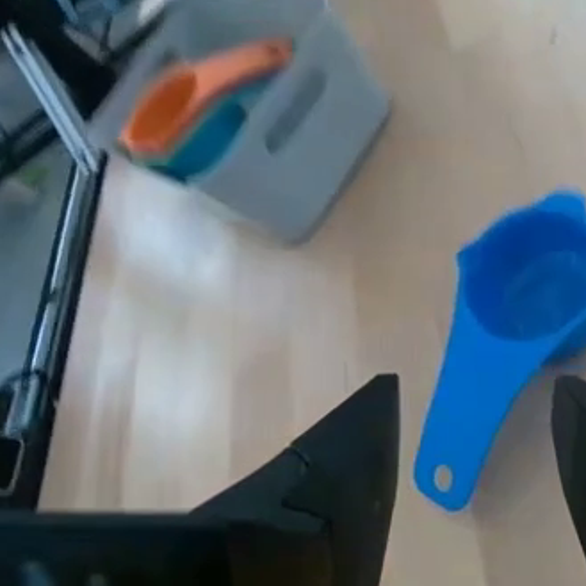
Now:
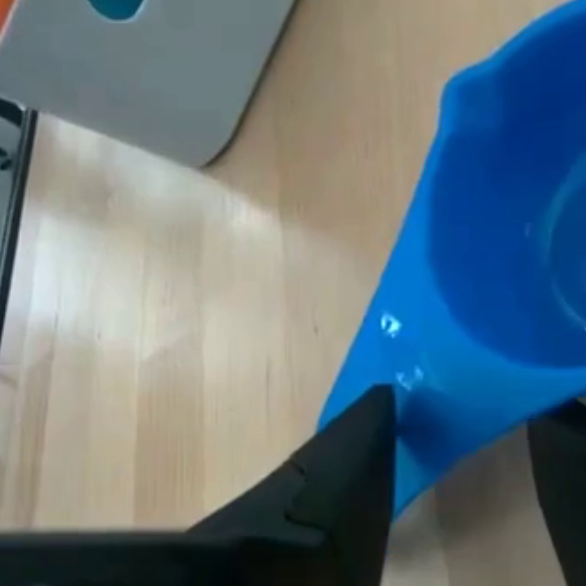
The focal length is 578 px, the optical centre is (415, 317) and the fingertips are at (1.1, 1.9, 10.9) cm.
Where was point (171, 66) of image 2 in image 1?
[294, 187]
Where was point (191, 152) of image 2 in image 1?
[290, 238]
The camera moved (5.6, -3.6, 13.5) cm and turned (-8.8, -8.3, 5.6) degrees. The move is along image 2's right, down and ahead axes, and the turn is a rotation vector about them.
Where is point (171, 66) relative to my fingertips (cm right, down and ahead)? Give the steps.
Same point in image 1: (294, 187)
Lens distortion: small
Without the rotation = (294, 187) rotated by (8.8, 8.3, -5.6) degrees = (359, 102)
Disparity in x = 359 - 171 = 188 px
Pixels from centre = 359 - 415 = -56 px
Depth = (focal length * move right - pixels from centre * move ahead) / disparity = (578 * 5.6 - (-56) * 13.5) / 188 = (3236.8 - (-756)) / 188 = 3992.8 / 188 = 21.2 cm
Right of the camera = (x - centre x) * depth / focal length = (171 - 415) * 21.2 / 578 = -8.9 cm
Down from the camera = (y - centre y) * depth / focal length = (66 - 317) * 21.2 / 578 = -9.2 cm
From the fingertips = (right, down, depth) - fingertips = (-8.9, -9.2, 21.2) - (1.1, 1.9, 10.9) = (-10.0, -11.1, 10.3) cm
Between the fingers? no
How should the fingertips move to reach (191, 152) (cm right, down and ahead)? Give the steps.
Same point in image 1: (290, 238)
Lens distortion: small
Without the rotation = (290, 238) rotated by (8.8, 8.3, -5.6) degrees = (362, 156)
Disparity in x = 362 - 191 = 171 px
Pixels from centre = 362 - 415 = -53 px
Depth = (focal length * move right - pixels from centre * move ahead) / disparity = (578 * 5.6 - (-53) * 13.5) / 171 = (3236.8 - (-715.5)) / 171 = 3952.3 / 171 = 23.1 cm
Right of the camera = (x - centre x) * depth / focal length = (191 - 415) * 23.1 / 578 = -9.0 cm
Down from the camera = (y - centre y) * depth / focal length = (152 - 317) * 23.1 / 578 = -6.6 cm
From the fingertips = (right, down, depth) - fingertips = (-9.0, -6.6, 23.1) - (1.1, 1.9, 10.9) = (-10.1, -8.5, 12.2) cm
Between the fingers? no
